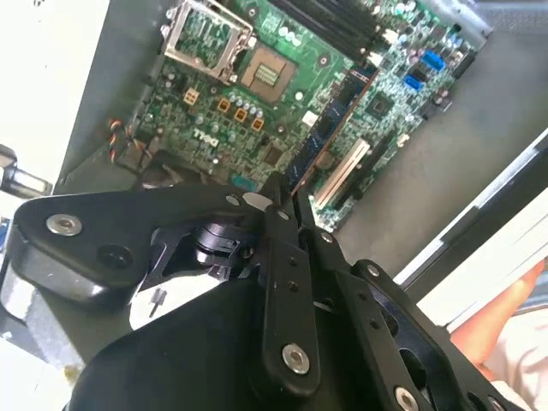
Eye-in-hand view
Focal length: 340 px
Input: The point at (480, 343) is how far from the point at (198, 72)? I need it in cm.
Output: 81.1 centimetres
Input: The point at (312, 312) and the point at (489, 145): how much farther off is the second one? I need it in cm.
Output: 18.1 centimetres
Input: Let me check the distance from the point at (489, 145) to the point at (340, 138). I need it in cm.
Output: 13.5 centimetres
